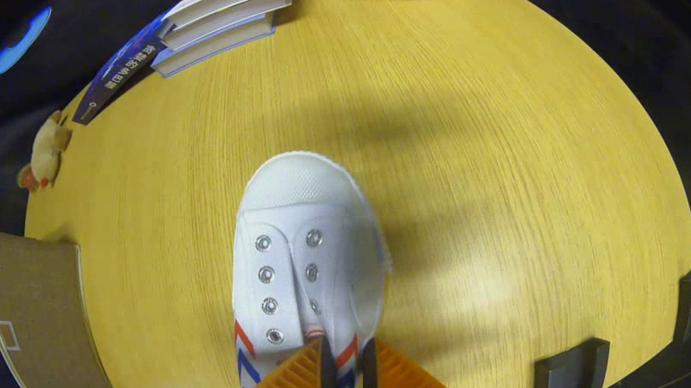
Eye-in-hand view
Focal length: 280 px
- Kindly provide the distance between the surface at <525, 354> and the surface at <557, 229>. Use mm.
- 99 millimetres
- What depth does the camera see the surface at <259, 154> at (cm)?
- 21.7 centimetres
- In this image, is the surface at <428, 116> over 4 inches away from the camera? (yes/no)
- Yes
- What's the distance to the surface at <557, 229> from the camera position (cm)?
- 15.0 centimetres
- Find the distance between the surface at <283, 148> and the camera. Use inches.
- 8.4 inches
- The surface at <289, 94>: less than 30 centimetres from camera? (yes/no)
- Yes
